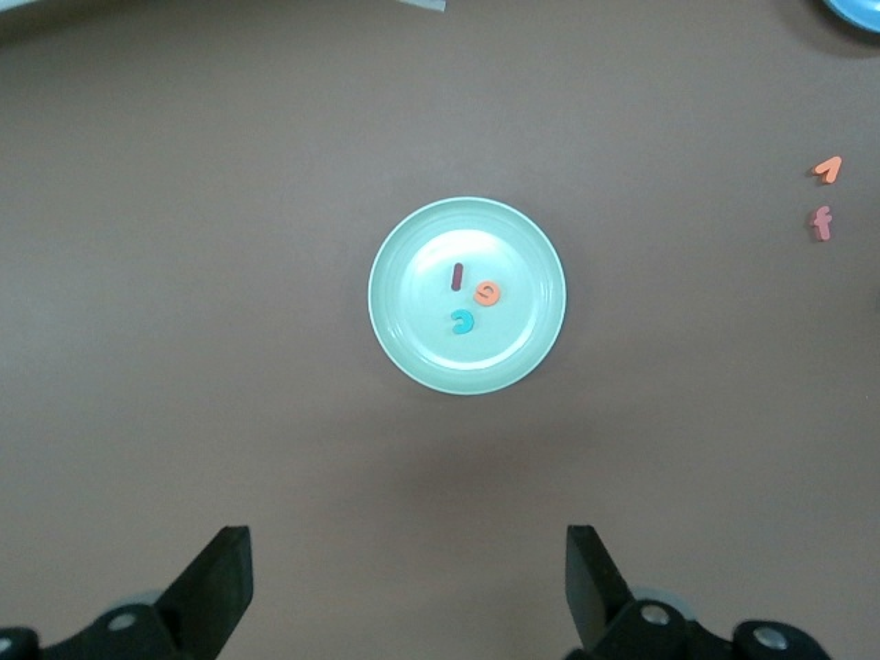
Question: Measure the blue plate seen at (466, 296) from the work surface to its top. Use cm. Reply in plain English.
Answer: In this pose, the height of the blue plate seen at (466, 296) is 2.0 cm.

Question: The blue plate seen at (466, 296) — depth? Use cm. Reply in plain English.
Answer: The distance between the camera and the blue plate seen at (466, 296) comes out to 55.0 cm.

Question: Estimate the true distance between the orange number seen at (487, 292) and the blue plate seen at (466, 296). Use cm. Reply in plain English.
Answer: As the crow flies, the orange number seen at (487, 292) to the blue plate seen at (466, 296) is 2.2 cm.

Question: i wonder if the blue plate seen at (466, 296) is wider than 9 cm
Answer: yes

